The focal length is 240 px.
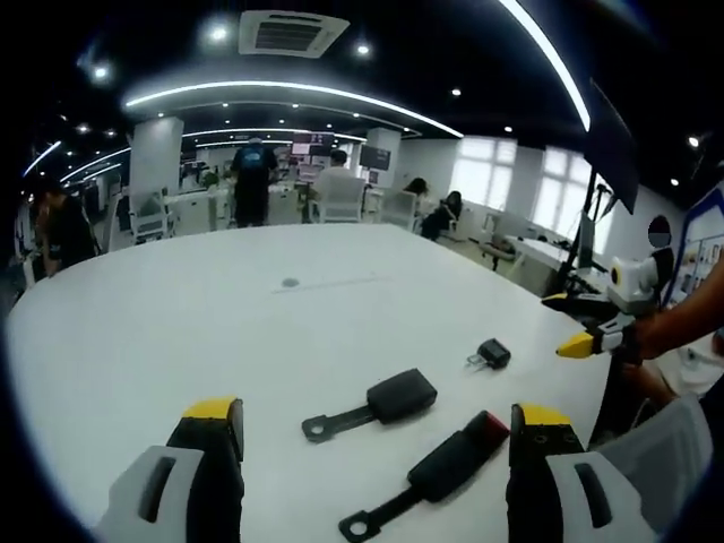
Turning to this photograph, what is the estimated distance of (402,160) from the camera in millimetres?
6042

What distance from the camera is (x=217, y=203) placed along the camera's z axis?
221.7 centimetres

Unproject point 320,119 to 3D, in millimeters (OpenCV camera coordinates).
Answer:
(-1328, -4341, 4850)

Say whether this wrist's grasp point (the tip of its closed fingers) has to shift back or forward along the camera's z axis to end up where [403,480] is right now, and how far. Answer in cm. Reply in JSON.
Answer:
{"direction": "forward", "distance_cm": 6.4}

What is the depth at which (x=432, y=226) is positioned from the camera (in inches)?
149.75

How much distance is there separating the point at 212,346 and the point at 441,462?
336 millimetres

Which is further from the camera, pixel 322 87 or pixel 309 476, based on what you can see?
pixel 322 87

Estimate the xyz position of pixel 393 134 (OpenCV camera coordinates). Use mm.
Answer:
(552, -4271, 5534)

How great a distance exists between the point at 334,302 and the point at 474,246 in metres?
3.989

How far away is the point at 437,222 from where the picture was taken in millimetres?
3783

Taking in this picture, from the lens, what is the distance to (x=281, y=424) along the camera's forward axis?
0.218m

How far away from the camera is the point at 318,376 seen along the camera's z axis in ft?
0.966

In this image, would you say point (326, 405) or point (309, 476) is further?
point (326, 405)

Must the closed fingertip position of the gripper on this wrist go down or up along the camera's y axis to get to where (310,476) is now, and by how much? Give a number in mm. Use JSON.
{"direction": "down", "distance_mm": 119}

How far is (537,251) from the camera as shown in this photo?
5.799ft

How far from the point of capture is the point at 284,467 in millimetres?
173

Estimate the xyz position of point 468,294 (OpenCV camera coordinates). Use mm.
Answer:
(263, 13, 619)

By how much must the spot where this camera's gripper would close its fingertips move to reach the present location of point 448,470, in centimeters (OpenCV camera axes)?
(6.7, 11.0, 5.4)

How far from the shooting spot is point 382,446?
0.216 m

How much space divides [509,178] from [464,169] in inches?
46.75

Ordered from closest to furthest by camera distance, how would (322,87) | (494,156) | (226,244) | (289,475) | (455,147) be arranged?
(289,475) < (226,244) < (322,87) < (494,156) < (455,147)

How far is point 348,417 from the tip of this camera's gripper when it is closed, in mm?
154

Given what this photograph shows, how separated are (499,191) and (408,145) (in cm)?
312.7

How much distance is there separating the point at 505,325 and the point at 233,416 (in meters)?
0.550

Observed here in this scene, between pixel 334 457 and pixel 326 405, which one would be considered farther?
pixel 326 405

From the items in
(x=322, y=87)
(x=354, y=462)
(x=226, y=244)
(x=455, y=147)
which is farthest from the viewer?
(x=455, y=147)

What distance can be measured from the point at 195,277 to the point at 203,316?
180mm
